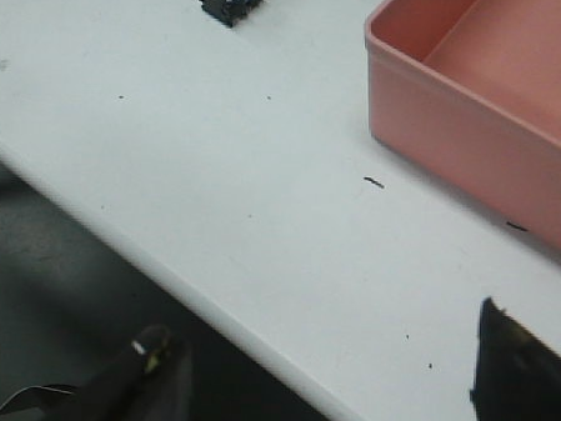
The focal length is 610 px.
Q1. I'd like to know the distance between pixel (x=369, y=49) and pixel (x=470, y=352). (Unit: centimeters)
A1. 18.6

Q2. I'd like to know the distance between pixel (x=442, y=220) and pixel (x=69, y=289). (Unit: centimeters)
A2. 97.9

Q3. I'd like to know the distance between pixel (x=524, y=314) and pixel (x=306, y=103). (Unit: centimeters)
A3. 20.6

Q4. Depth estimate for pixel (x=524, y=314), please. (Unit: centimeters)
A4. 36.7

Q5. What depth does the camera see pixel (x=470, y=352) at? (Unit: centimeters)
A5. 35.8

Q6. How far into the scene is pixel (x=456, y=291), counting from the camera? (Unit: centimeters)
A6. 37.5

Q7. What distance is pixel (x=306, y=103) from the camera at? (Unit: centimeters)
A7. 44.6

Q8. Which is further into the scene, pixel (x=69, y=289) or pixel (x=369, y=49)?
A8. pixel (x=69, y=289)

